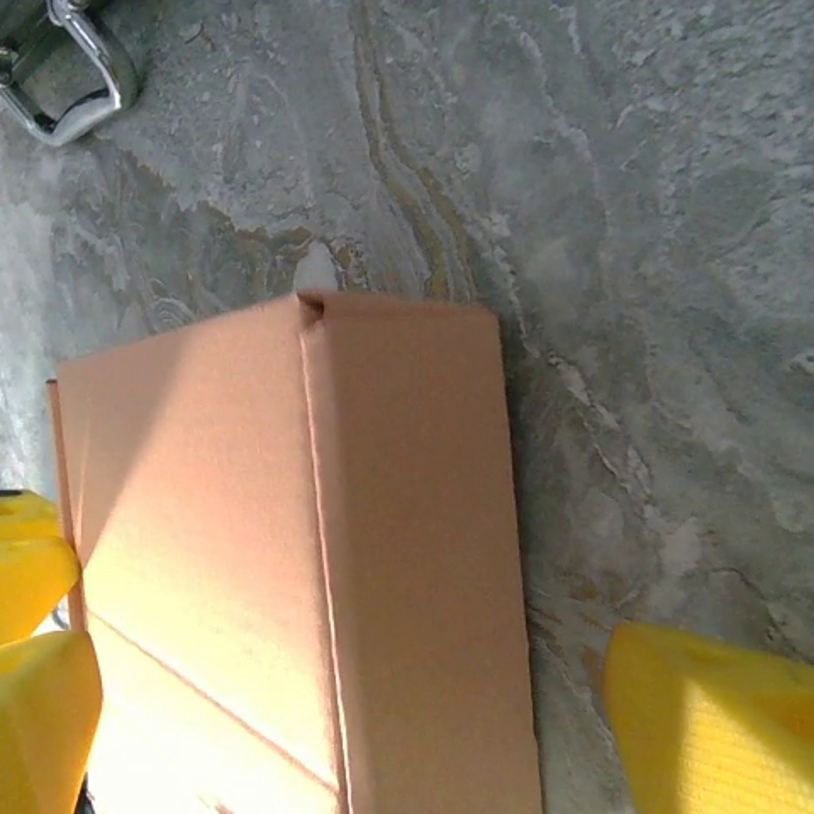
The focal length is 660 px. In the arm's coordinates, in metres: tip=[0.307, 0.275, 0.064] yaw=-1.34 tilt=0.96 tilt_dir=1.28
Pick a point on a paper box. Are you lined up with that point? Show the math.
Paper box: pixel (307, 528)
Where the gripper would land, going straight down: (413, 637)
Gap right in the picture ≈ -0.009 m
Gap up in the picture ≈ 0.018 m
Picture right, in the arm's axes = (cos(yaw), sin(yaw)) = (cos(-1.34), sin(-1.34)) = (0.229, -0.973)
Picture up, in the arm's axes = (-sin(yaw), cos(yaw)) = (0.973, 0.229)
Move = gap right × picture right + gap up × picture up = -0.009 × (0.229, -0.973) + 0.018 × (0.973, 0.229) = (0.015, 0.013) m
Target = tip + move = (0.307, 0.275) + (0.015, 0.013) = (0.322, 0.288) m
Distance to move = √(0.015² + 0.013²) = 0.01985 m
Lined up (within 0.02 m)? 0.01985 < 0.02, so yes
